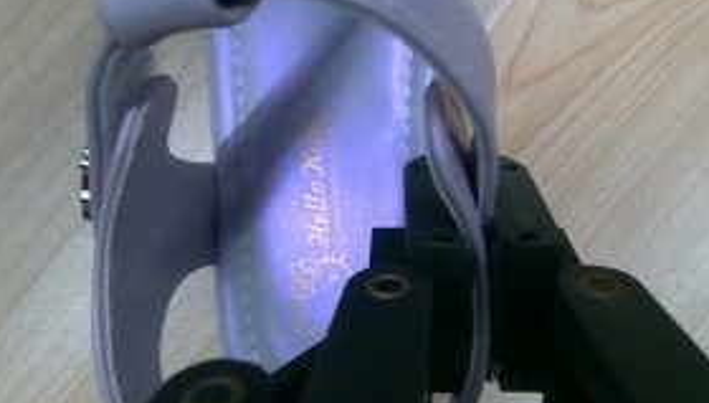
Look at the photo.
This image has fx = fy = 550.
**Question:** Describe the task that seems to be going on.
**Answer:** picking up or moving a sandal

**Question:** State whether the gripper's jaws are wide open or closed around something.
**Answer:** closed around something

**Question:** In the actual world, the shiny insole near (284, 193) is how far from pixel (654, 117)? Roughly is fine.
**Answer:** about 4 in

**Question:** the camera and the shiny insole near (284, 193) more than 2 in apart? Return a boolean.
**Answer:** true

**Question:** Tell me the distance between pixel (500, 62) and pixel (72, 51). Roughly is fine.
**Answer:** about 4 in

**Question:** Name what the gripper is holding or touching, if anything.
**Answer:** the side strap of a sandal

